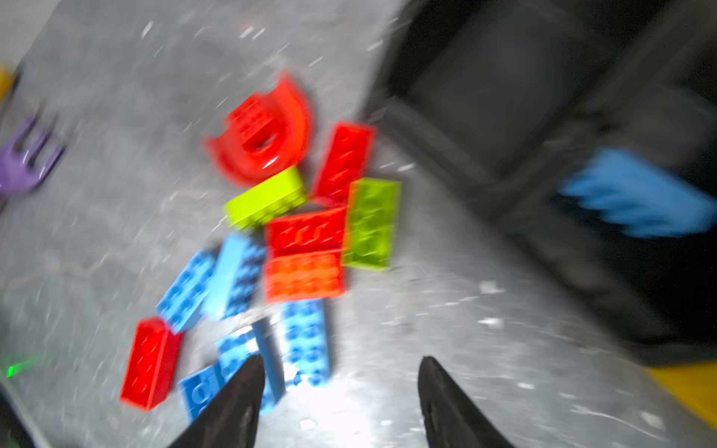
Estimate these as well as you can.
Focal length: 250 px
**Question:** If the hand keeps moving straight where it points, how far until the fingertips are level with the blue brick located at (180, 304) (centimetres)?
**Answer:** It's 10.4 centimetres.

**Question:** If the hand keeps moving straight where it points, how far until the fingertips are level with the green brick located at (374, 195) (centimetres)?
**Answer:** It's 12.4 centimetres.

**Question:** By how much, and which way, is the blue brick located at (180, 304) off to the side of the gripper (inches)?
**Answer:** About 5.5 inches left, I think.

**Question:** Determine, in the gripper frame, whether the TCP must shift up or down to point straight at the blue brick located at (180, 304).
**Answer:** Move the gripper down.

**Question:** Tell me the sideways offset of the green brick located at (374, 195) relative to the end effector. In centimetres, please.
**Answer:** Just about 2.6 centimetres right.

